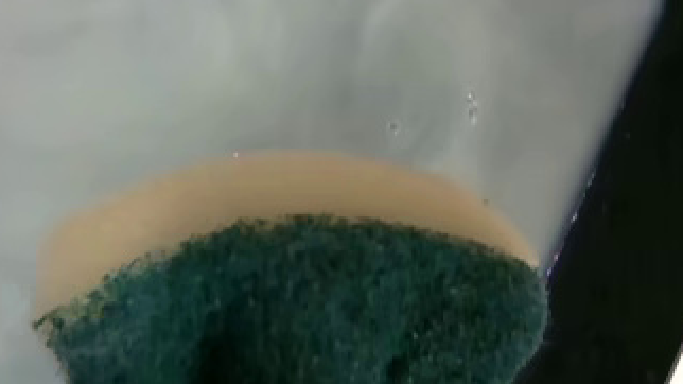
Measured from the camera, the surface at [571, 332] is 16.7 cm away.
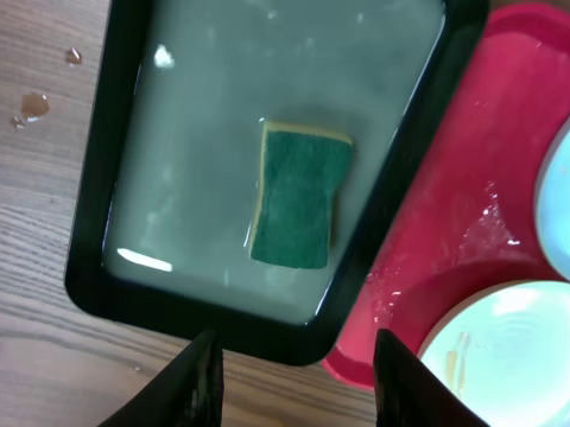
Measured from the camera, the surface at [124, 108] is 24.3 cm away.
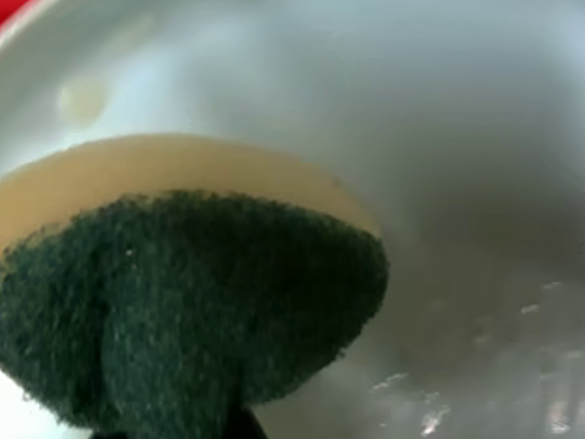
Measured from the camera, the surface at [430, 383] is 13.7 cm away.
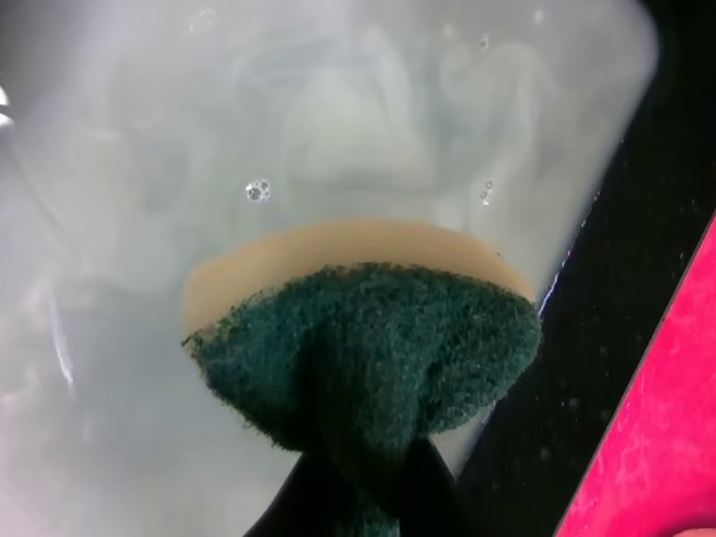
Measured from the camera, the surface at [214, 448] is 13.7 cm away.
